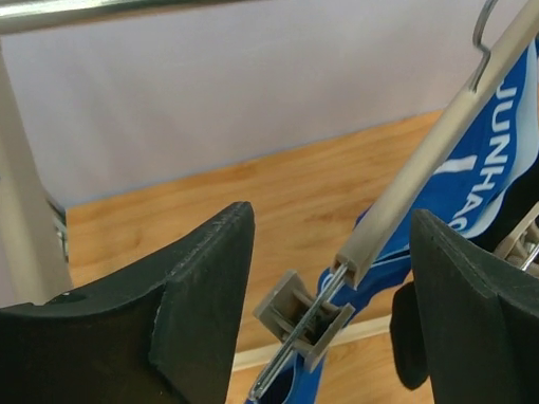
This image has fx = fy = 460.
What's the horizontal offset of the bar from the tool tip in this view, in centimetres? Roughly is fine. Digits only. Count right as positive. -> -7
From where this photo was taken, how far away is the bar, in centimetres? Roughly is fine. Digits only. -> 11
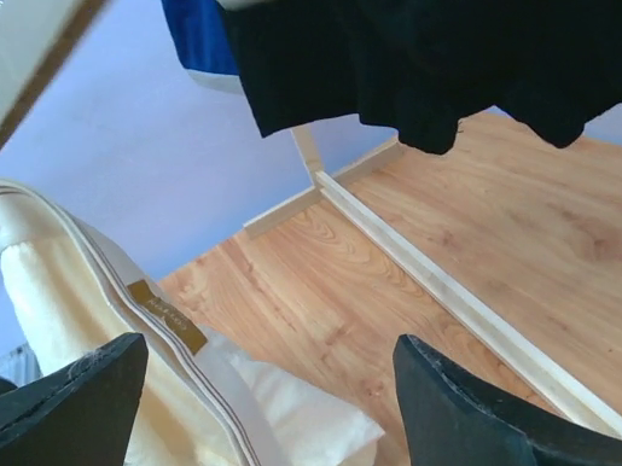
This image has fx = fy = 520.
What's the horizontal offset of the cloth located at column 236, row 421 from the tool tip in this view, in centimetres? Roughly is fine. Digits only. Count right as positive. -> -3
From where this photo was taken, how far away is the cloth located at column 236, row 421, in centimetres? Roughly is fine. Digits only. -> 31
